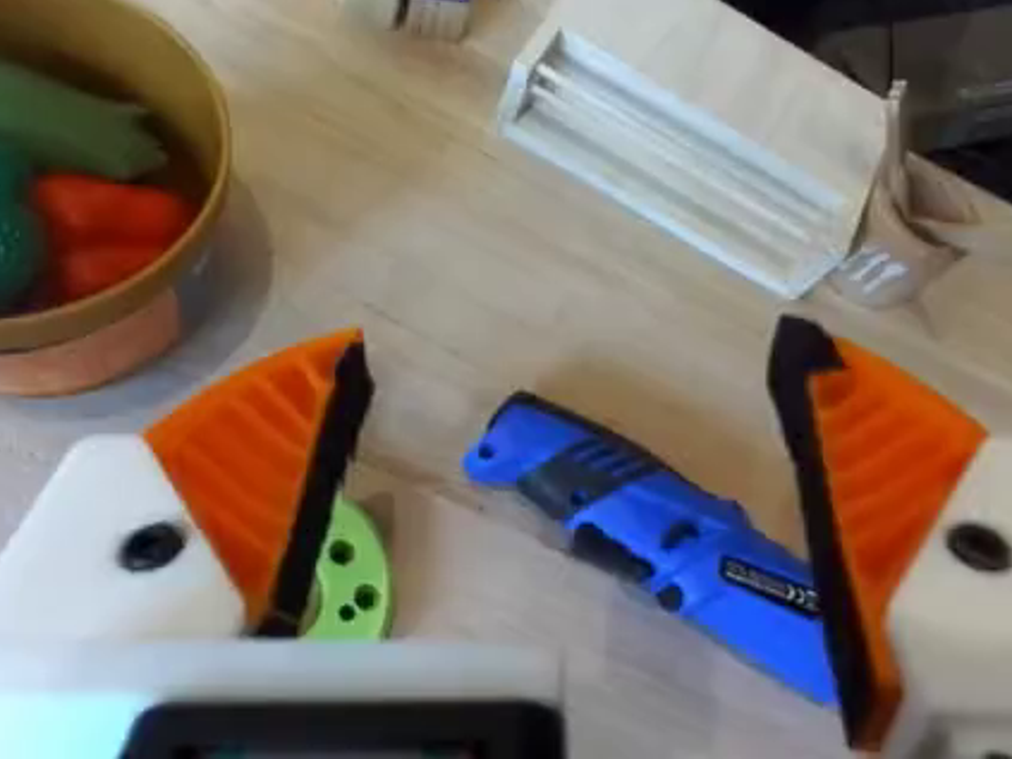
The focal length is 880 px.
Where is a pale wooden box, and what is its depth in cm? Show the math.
Pixel: (706, 125)
Opposite edges: (541, 25), (860, 218)
Size in the image = √((860 - 541)² + (218 - 25)²) = 373 px
True size ≈ 18.3 cm
Distance from the camera = focal length × true size / size in the image = 880 × 18.3 / 373 = 43.2 cm
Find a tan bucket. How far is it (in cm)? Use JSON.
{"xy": [56, 341], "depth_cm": 27.4}
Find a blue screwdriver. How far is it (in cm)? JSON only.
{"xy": [656, 532], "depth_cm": 34.2}
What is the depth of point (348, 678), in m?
0.095
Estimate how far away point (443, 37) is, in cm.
47.3
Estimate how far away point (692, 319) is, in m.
0.441
